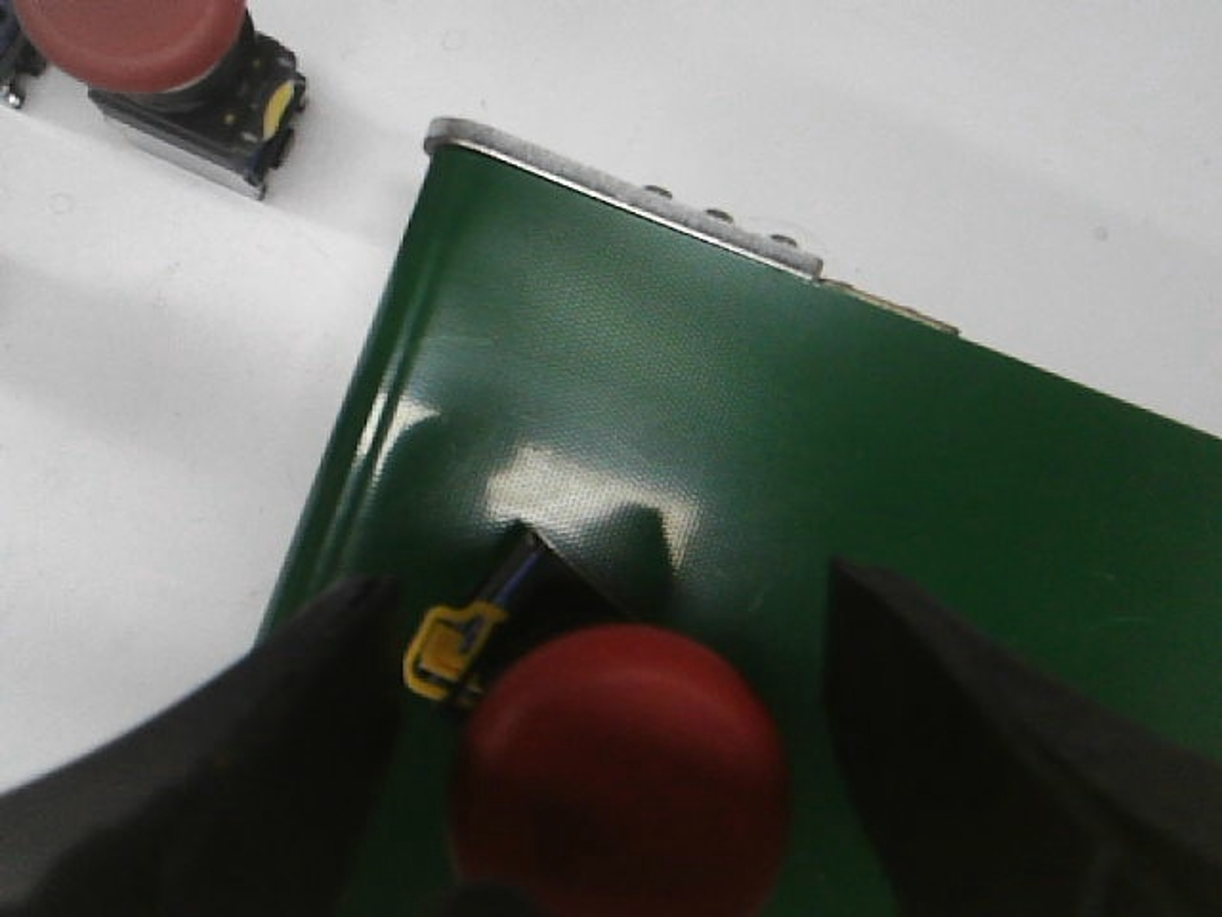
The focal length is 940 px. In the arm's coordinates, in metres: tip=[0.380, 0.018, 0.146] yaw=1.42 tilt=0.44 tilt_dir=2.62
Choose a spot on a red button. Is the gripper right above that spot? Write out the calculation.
Red button: at (125, 46)
Where the gripper would land: (609, 687)
Offset right in the image ≈ -0.077 m
Offset up in the image ≈ 0.096 m
Image right, in the arm's axes = (cos(yaw), sin(yaw)) = (cos(1.42), sin(1.42)) = (0.150, 0.989)
Image up, in the arm's axes = (-sin(yaw), cos(yaw)) = (-0.989, 0.150)
Move = offset right × image right + offset up × image up = -0.077 × (0.150, 0.989) + 0.096 × (-0.989, 0.150) = (-0.106, -0.062) m
New position = tip + move = (0.380, 0.018) + (-0.106, -0.062) = (0.274, -0.044) m
Distance to move = √((-0.106)² + (-0.062)²) = 0.123 m
Lined up (within 0.02 m)? 0.123 ≥ 0.02, so no
